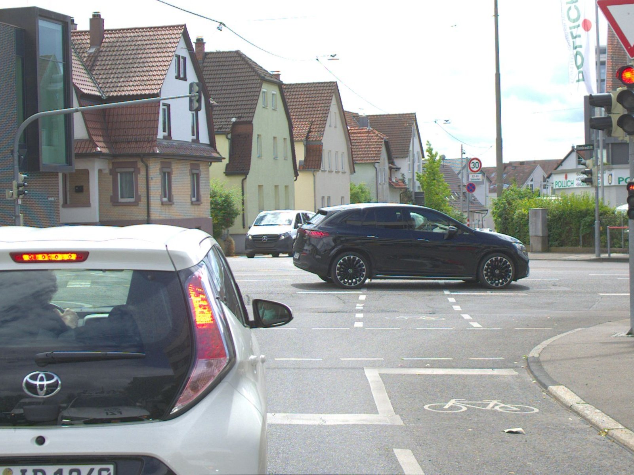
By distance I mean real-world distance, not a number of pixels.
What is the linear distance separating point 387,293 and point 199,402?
69.4ft

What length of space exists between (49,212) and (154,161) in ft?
34.4

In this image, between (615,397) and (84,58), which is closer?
(615,397)

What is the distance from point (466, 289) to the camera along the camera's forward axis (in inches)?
1072

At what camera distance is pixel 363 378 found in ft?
41.9

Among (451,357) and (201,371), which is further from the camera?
(451,357)

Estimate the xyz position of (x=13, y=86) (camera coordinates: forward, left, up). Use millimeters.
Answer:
(49692, 11119, 5527)

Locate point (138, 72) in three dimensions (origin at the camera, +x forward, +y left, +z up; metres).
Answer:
(63.53, 8.38, 7.70)

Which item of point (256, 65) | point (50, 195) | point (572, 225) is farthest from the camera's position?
point (256, 65)

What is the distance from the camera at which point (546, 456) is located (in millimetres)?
8759

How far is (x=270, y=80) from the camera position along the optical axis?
254 ft

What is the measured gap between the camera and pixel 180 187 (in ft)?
211

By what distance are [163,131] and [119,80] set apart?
3.80m

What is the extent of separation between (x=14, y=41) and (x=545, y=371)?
131 ft

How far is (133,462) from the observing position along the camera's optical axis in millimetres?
4773

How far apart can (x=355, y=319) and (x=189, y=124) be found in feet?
150

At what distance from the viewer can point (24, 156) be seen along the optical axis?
1984 inches

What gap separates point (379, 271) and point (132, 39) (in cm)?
4135

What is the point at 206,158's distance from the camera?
66.1 metres

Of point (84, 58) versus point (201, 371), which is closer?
point (201, 371)

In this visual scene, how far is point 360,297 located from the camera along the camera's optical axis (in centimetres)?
2516

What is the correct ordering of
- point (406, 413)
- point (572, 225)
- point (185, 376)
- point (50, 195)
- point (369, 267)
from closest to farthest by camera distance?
1. point (185, 376)
2. point (406, 413)
3. point (369, 267)
4. point (572, 225)
5. point (50, 195)

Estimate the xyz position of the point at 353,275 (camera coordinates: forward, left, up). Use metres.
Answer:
(26.74, -0.72, -0.75)
